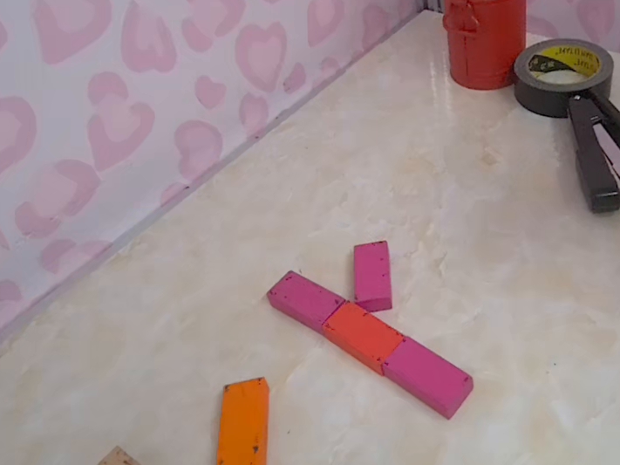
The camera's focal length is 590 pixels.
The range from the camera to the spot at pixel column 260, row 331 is 49 centimeters.
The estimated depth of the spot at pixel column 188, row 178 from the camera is 68 centimeters.
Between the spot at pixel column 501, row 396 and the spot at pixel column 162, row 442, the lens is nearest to the spot at pixel column 501, row 396.
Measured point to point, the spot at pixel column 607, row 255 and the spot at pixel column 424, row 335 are 16 centimeters apart.
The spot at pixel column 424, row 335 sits 44 centimeters from the camera.
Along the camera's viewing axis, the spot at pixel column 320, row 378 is 44 centimeters out.
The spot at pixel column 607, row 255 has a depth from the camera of 44 centimeters.
